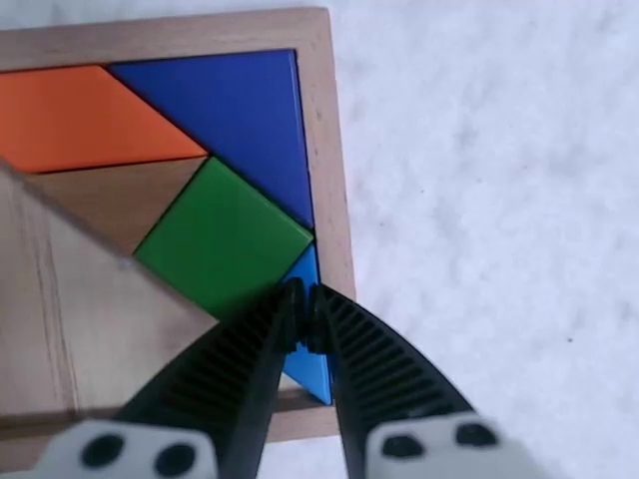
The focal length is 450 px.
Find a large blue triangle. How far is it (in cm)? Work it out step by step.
Position in the image: (236, 111)
Opposite edges: (208, 150), (287, 50)
Apparent span = √((287 − 208)² + (150 − 50)²) = 127 px
Real span ≈ 3.5 cm
Depth = focal length × real span / apparent span = 450 × 3.5 / 127 = 12.4 cm
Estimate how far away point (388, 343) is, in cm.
10.1
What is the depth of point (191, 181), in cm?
12.6
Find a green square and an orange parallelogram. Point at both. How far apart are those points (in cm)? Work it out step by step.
Green square: pixel (226, 240), depth ≈ 12.9 cm
Orange parallelogram: pixel (80, 114), depth ≈ 12.3 cm
Offset across the image ≈ 5.1 cm
Depth offset = 12.9 − 12.3 = 0.6 cm
Total distance = √(offset across the image² + depth offset²) = √(5.1² + 0.6²) = 5.1 cm
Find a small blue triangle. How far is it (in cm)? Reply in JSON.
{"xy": [312, 372], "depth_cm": 13.7}
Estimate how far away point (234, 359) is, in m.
0.097
